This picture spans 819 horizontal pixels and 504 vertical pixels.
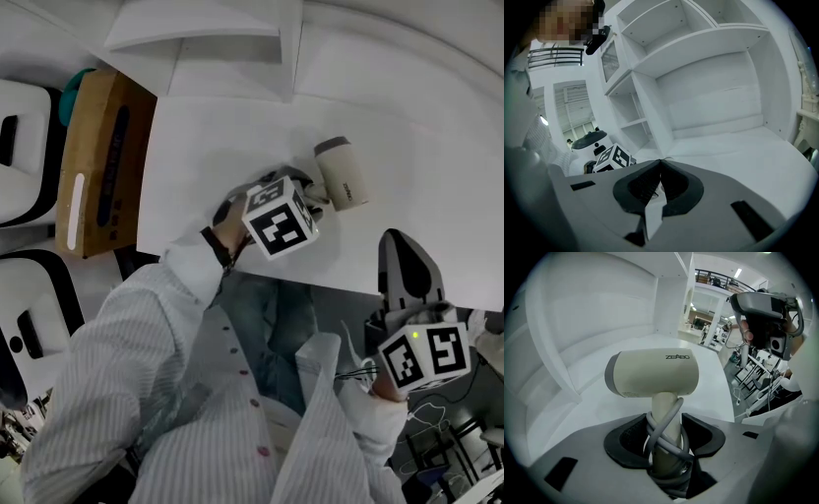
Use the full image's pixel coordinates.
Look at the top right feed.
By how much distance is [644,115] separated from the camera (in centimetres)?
65.6

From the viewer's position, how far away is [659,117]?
0.448 m

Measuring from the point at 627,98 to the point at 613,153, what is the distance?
544 millimetres

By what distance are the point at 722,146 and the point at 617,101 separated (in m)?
0.734

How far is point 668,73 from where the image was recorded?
0.465 metres

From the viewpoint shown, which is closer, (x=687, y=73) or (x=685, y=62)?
(x=685, y=62)

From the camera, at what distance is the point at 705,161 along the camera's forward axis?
0.291 metres

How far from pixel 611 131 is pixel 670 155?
1.111 m

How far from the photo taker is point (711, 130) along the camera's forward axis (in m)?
0.451

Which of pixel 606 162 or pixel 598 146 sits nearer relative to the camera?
pixel 606 162

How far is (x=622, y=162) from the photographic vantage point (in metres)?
0.157

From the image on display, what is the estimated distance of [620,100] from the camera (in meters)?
0.516

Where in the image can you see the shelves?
[701,43]

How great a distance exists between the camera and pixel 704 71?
1.209 ft

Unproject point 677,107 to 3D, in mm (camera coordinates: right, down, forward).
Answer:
(118, -122, 520)

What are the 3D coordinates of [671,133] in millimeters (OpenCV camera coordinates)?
(77, 71, 567)

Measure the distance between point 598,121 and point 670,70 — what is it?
1.586 meters

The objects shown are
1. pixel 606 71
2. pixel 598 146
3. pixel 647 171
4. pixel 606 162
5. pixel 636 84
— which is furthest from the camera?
pixel 598 146
